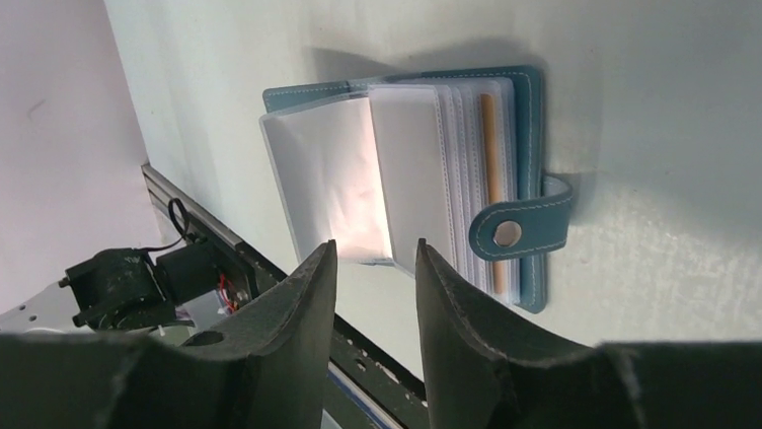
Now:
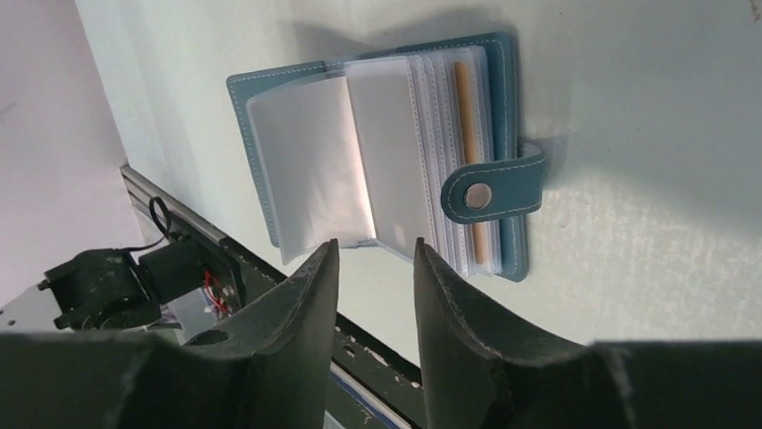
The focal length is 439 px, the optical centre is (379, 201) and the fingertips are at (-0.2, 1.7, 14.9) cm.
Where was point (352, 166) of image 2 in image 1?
[371, 186]
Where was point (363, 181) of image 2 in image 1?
[382, 202]
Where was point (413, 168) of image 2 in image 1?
[435, 194]
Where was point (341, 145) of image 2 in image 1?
[362, 165]
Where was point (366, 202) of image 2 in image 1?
[384, 222]
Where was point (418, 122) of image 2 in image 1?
[444, 151]
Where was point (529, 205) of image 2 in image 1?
[555, 242]
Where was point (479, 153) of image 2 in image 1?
[503, 185]
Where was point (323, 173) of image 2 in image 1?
[344, 189]
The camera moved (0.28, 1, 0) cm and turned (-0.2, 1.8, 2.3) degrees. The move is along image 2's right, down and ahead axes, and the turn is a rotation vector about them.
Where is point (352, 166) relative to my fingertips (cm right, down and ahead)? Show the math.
Match in image 1: (371, 186)
Lens distortion: small
Corrected for the turn = (371, 186) rotated by (0.2, -1.8, -2.3) degrees = (357, 185)
Disparity in y = 185 − 166 = 19 px
Pixels from centre = 185 − 201 = -16 px
Depth = (focal length × move down − pixels from centre × move ahead) / disparity = (439 × 1 − (-16) × 0) / 19 = (439 − 0) / 19 = 439 / 19 = 23.1 cm
Right of the camera = (x − centre x) × depth / focal length = (352 − 379) × 23.1 / 439 = -1.4 cm
Down from the camera = (y − centre y) × depth / focal length = (166 − 201) × 23.1 / 439 = -1.8 cm
From the fingertips = (right, down, depth) − fingertips = (-1.4, -1.8, 23.1) − (-0.2, 1.7, 14.9) = (-1.2, -3.5, 8.2) cm
Between the fingers? no
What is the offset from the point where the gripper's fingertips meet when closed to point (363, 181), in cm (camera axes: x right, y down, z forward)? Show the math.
Match in image 1: (382, 202)
Lens distortion: small
Corrected for the turn = (382, 202) rotated by (0.2, -1.8, -2.3) degrees = (368, 201)
Disparity in y = 201 − 181 = 20 px
Pixels from centre = 201 − 201 = 0 px
Depth = (focal length × move down − pixels from centre × move ahead) / disparity = (439 × 1 − 0 × 0) / 20 = (439 − 0) / 20 = 439 / 20 = 21.9 cm
Right of the camera = (x − centre x) × depth / focal length = (363 − 379) × 21.9 / 439 = -0.8 cm
Down from the camera = (y − centre y) × depth / focal length = (181 − 201) × 21.9 / 439 = -1.0 cm
From the fingertips = (right, down, depth) − fingertips = (-0.8, -1.0, 21.9) − (-0.2, 1.7, 14.9) = (-0.6, -2.7, 7.0) cm
Between the fingers? no
